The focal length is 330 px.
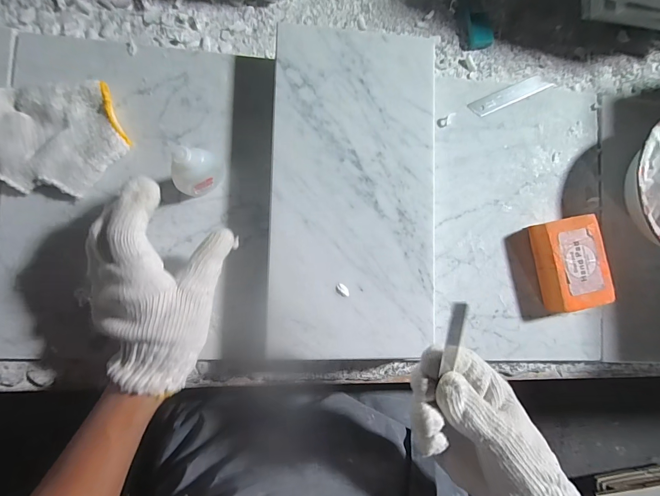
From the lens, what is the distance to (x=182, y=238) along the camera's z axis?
31.8 cm

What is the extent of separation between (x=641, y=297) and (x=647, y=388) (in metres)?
1.302

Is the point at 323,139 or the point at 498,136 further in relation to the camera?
the point at 498,136

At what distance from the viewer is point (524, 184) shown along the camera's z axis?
36.4cm

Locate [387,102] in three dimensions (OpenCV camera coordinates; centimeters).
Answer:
(5.5, -13.8, 31.1)

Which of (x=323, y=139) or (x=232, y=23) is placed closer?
(x=323, y=139)

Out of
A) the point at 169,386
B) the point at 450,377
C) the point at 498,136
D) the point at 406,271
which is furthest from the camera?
the point at 498,136

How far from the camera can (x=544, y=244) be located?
33.6 centimetres

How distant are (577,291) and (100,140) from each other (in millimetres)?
480

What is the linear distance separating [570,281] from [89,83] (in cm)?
49.9

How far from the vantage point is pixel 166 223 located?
1.040 feet

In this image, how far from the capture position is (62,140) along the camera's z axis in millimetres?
299

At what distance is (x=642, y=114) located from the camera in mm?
397

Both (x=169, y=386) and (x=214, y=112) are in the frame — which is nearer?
(x=169, y=386)

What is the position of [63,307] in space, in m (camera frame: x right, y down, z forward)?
(-0.246, 0.055, 0.303)

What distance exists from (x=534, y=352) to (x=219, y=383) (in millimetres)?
329

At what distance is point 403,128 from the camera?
1.017 feet

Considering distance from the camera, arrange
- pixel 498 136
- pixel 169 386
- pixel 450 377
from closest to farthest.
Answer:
pixel 450 377, pixel 169 386, pixel 498 136

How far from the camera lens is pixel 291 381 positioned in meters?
0.335

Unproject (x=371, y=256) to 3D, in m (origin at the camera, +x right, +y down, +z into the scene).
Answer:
(0.038, 0.008, 0.298)

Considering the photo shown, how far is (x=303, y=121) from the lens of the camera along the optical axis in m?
0.299

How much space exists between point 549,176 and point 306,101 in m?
0.280

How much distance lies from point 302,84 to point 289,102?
0.071 ft
